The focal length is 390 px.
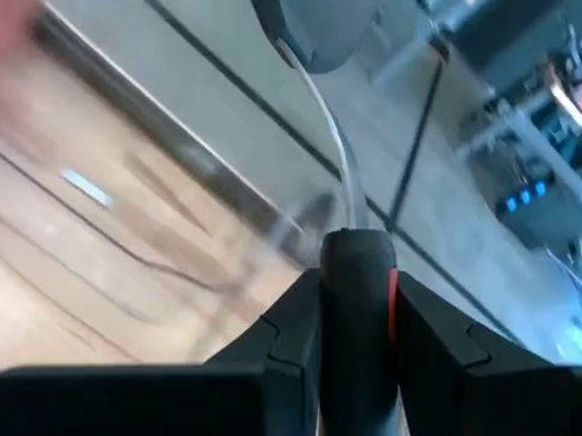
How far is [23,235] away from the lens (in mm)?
294

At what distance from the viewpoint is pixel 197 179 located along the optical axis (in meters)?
0.408

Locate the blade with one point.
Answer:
[312,29]

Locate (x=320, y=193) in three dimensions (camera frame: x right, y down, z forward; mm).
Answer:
(37, -30, 475)

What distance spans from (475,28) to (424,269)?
323.6 centimetres

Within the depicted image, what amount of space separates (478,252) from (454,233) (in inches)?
9.47

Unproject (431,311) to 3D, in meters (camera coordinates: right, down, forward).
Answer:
(0.027, 0.018, 0.074)

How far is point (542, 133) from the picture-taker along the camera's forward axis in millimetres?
2865

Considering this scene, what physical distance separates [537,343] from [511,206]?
106.2cm

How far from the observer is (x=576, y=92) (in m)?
2.724

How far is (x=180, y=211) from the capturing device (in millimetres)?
377

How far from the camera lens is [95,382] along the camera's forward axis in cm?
3.6

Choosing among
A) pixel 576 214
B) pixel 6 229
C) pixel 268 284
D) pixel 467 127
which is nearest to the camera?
pixel 6 229

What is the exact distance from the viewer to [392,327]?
0.284ft

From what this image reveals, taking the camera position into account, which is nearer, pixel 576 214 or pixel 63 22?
pixel 63 22

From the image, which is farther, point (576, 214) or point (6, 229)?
point (576, 214)

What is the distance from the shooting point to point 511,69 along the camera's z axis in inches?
156.10

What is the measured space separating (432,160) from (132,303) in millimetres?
2780
